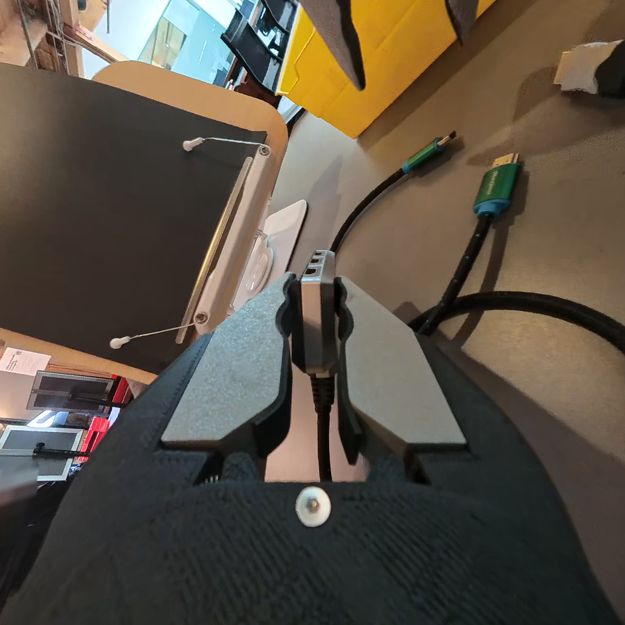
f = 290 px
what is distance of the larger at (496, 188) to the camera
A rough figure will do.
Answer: 6 in
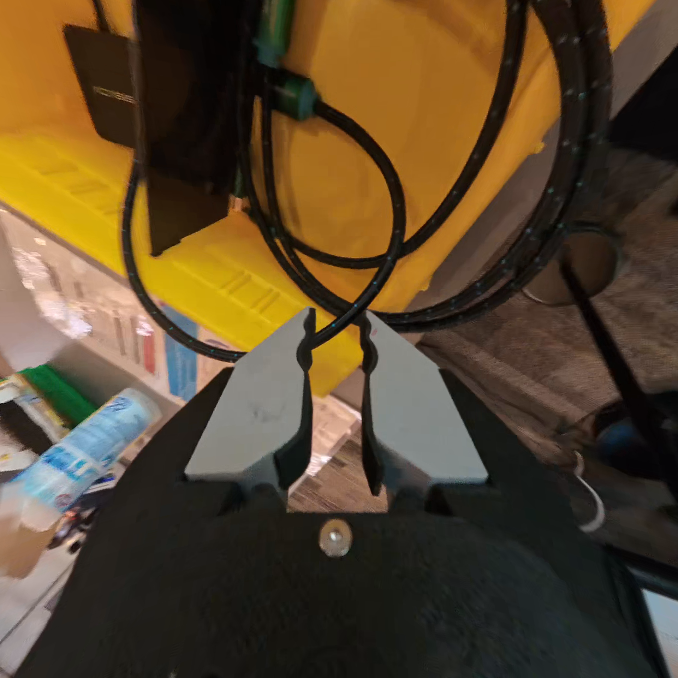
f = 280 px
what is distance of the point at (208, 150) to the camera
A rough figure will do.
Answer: 7 in
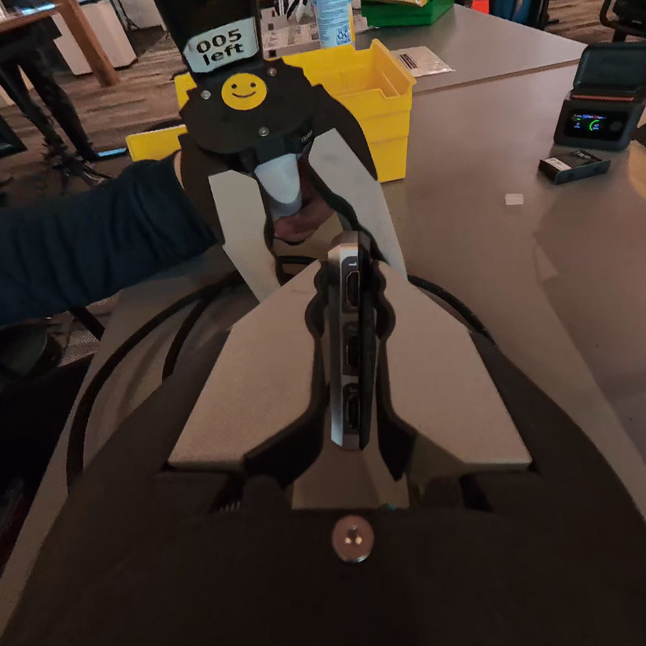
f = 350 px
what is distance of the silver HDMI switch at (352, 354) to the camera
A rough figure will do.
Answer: 6 in
